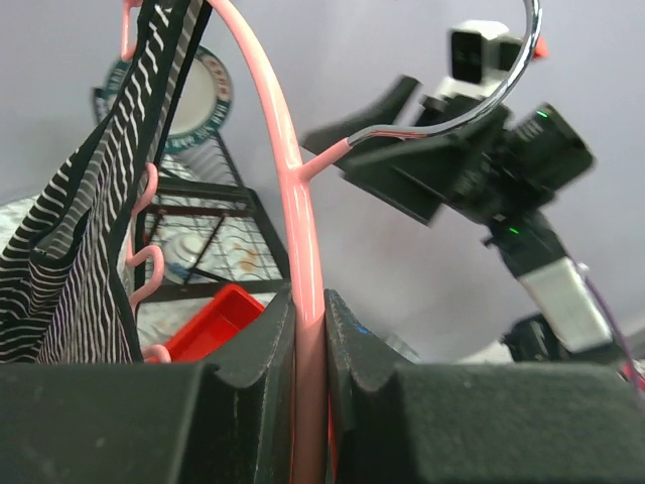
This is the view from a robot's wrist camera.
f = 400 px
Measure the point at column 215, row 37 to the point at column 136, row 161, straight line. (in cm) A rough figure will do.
That's roughly 84cm.
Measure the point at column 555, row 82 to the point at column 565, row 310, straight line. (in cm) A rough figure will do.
That's roughly 40cm.
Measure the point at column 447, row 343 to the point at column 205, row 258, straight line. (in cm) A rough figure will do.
That's roughly 60cm.
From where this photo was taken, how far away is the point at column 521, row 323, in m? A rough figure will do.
Roughly 0.57m.
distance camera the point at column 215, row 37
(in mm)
I'd say 862mm.
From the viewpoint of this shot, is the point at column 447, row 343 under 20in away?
No
